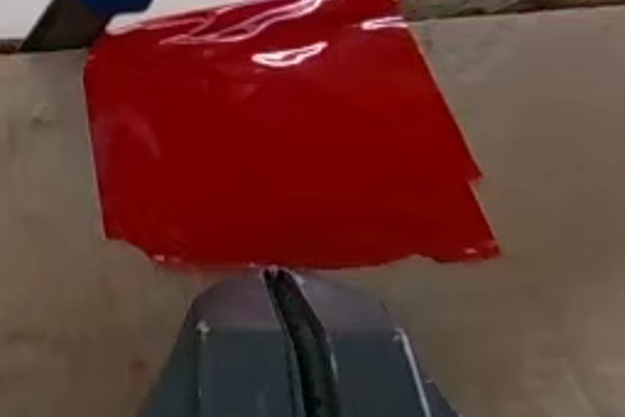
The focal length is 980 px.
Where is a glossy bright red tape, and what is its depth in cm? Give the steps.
Location: (270, 131)
Edges: (95, 164), (452, 117)
Apparent size = sqrt((452 - 95)**2 + (164 - 117)**2) = 360 px
True size ~ 4.5 cm
Depth = focal length * true size / apparent size = 980 * 4.5 / 360 = 12.2 cm
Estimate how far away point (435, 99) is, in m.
0.124
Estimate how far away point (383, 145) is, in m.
0.119
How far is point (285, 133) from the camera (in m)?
0.120
